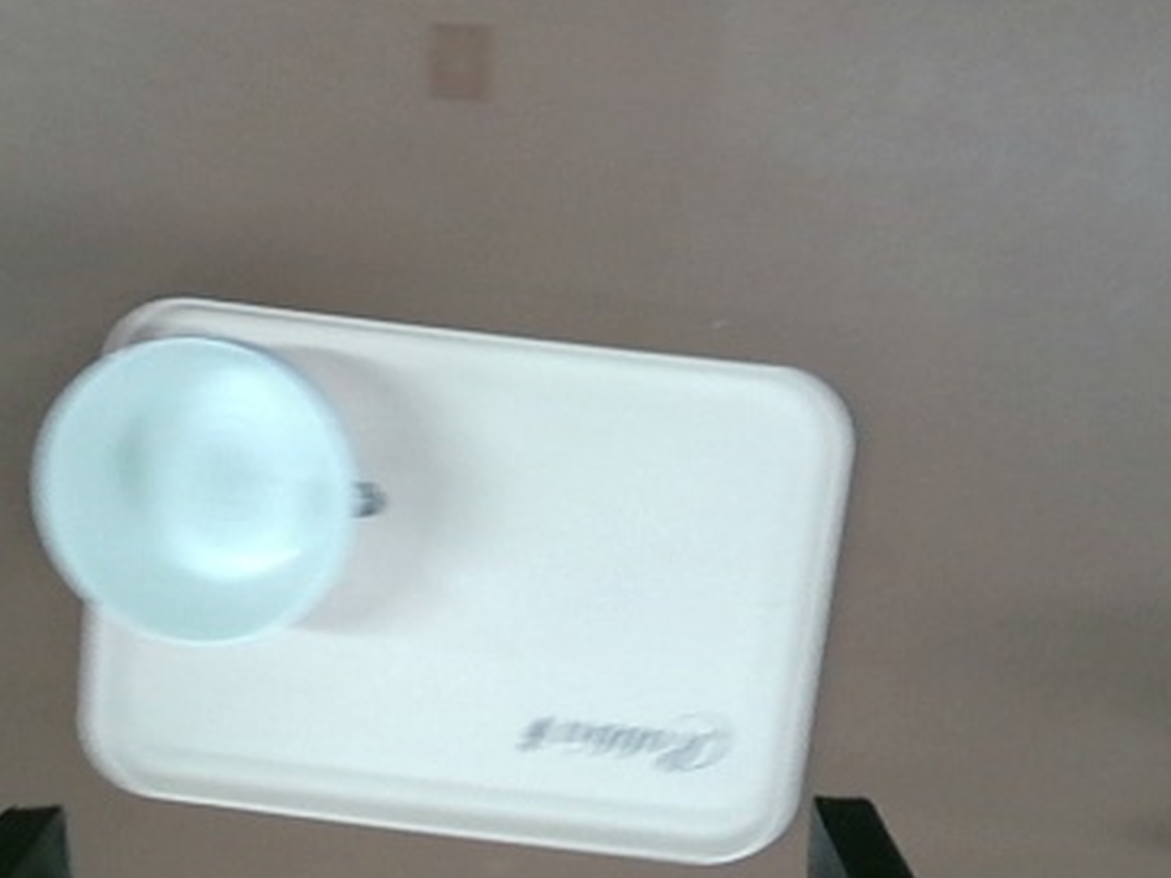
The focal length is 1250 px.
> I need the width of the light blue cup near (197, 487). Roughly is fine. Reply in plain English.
Around 12 cm, I'd say.
